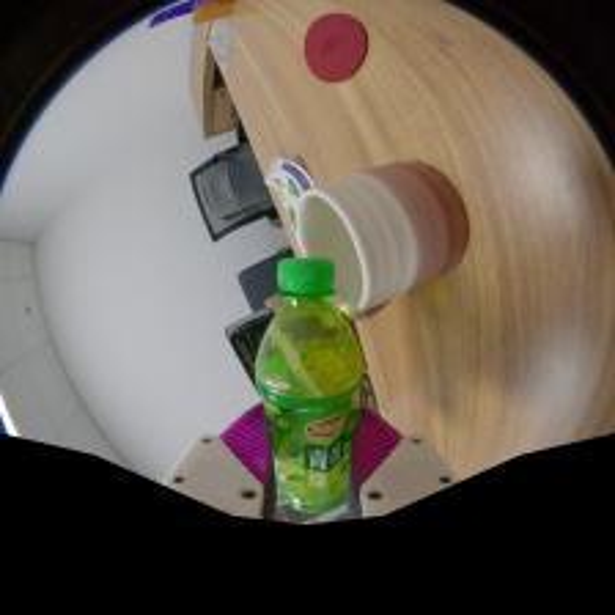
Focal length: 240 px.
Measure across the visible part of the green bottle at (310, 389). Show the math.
True size ≈ 4.4 cm
Edge pixels: (259, 389), (358, 389)
Apparent size = 358 - 259 = 99 px
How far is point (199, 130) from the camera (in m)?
1.156
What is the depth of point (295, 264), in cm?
9.8
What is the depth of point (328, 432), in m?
0.099
